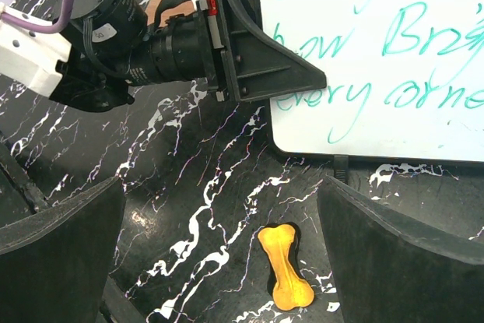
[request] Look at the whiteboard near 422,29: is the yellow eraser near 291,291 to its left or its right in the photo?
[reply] left
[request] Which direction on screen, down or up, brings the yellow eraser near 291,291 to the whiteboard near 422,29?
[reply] up
